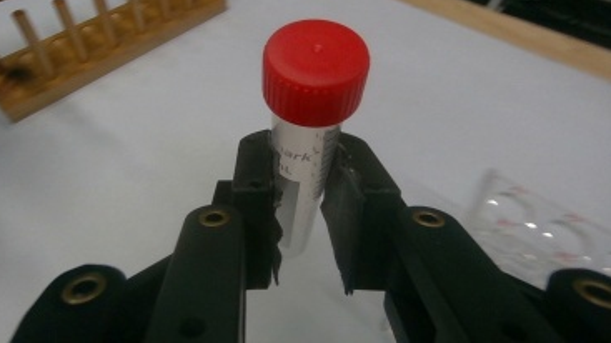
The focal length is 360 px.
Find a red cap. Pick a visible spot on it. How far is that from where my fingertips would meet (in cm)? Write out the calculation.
Where the fingertips would meet: pixel (292, 164), depth ≈ 11.2 cm
Red cap: pixel (317, 57), depth ≈ 5.7 cm
Forward = object depth − fingertip depth = 5.7 − 11.2 = -5.5 cm
Right of the fingertips ≈ -0.1 cm
Down from the fingertips ≈ -2.0 cm
Straight-line distance = √(forward² + right² + down²) = √((-5.5)² + (-0.1)² + (-2.0)²) = 5.9 cm
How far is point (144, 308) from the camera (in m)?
0.063
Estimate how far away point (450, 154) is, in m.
0.281
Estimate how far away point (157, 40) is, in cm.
35.3
